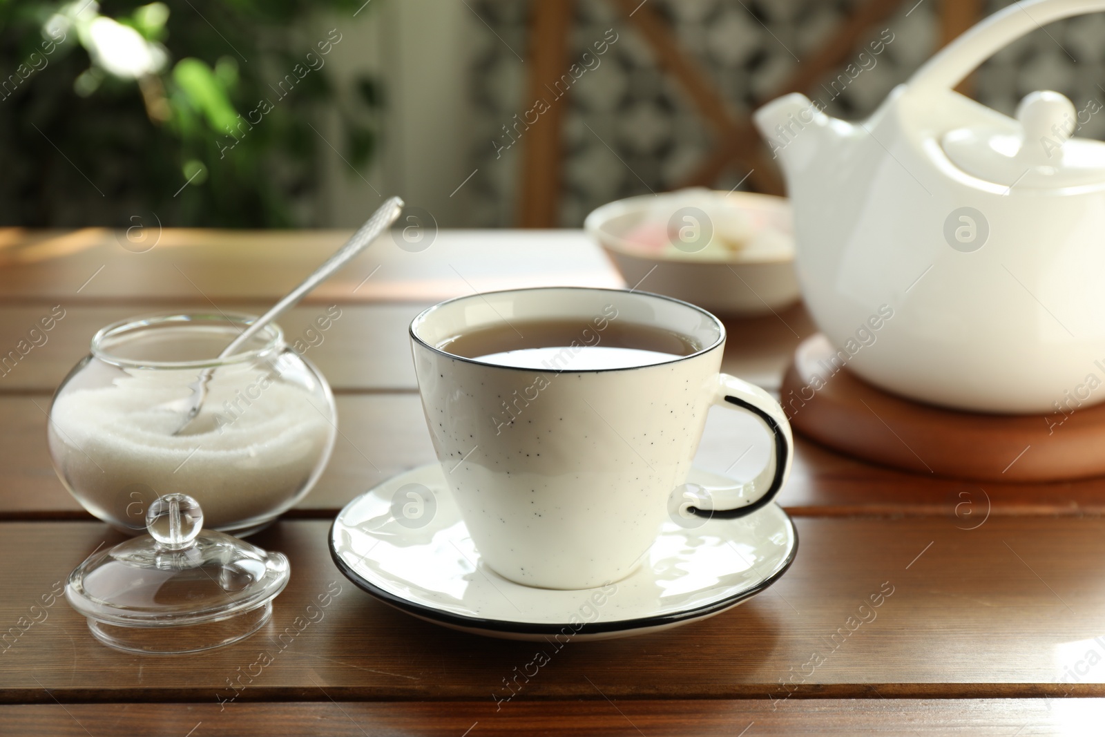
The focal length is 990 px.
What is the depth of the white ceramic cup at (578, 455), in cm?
38.5
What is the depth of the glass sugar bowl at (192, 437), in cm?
44.8
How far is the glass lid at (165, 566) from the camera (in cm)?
37.5
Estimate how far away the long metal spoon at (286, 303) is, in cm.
49.0
